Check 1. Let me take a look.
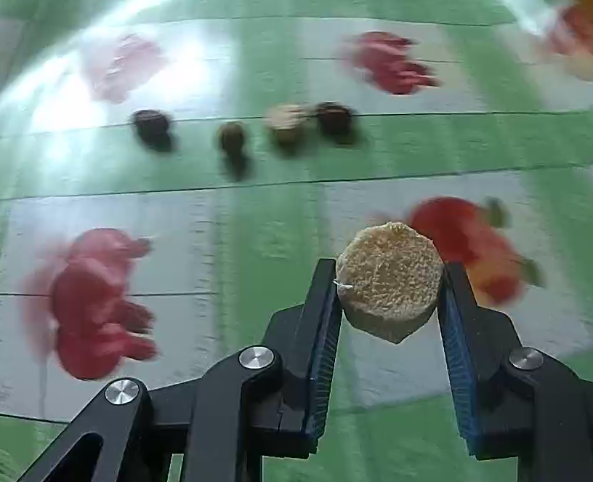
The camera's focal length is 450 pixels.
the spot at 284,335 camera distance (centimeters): 9.4
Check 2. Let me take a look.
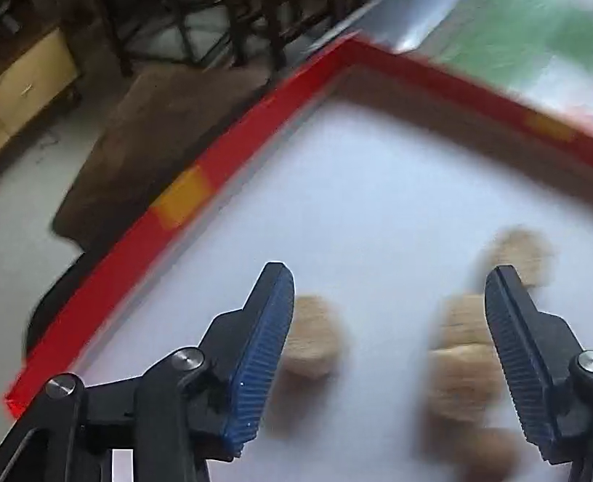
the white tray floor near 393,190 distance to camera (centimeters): 20.8
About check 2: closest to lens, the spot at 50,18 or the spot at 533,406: spot at 533,406
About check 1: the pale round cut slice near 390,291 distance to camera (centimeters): 10.6
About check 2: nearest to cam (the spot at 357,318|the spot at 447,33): spot at 357,318
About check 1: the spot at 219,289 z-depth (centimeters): 23.3
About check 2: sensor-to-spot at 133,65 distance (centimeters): 153.0
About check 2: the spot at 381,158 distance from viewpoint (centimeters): 21.9
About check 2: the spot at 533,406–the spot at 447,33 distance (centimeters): 25.4
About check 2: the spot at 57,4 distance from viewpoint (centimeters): 143.4
